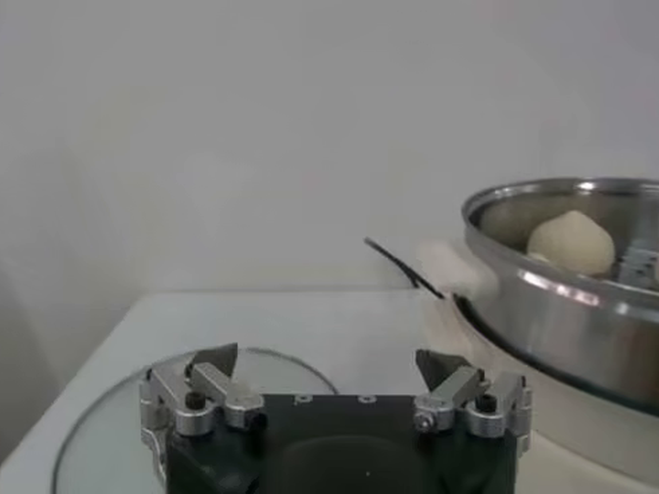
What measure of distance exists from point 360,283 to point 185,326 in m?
0.277

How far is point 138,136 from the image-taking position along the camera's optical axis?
625 mm

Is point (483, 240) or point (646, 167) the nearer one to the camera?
point (483, 240)

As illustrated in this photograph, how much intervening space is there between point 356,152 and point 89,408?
465 mm

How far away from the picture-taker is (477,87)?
60.6 centimetres

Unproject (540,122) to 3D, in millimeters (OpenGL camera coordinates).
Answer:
(290, 171, -626)

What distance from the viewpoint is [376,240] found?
0.688 metres

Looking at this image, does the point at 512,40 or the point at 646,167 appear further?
the point at 646,167

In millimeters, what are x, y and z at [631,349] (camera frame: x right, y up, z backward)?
(163, -56, -246)

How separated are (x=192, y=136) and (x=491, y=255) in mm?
473

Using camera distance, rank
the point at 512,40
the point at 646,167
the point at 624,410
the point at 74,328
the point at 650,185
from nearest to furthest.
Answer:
the point at 624,410 < the point at 650,185 < the point at 512,40 < the point at 646,167 < the point at 74,328

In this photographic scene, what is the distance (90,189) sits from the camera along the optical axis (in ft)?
2.140

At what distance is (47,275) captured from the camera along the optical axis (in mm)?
703

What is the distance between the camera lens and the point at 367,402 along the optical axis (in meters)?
0.168

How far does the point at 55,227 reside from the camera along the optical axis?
674mm

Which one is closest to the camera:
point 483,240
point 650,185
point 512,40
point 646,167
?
point 483,240

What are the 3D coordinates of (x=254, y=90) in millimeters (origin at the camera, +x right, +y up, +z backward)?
(-105, 215, -605)

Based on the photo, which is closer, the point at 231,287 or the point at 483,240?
the point at 483,240

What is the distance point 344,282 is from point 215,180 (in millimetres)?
257

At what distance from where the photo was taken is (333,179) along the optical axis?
25.69 inches

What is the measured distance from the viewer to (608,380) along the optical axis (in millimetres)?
258

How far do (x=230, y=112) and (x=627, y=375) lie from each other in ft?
1.775

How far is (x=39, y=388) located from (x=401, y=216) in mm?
731
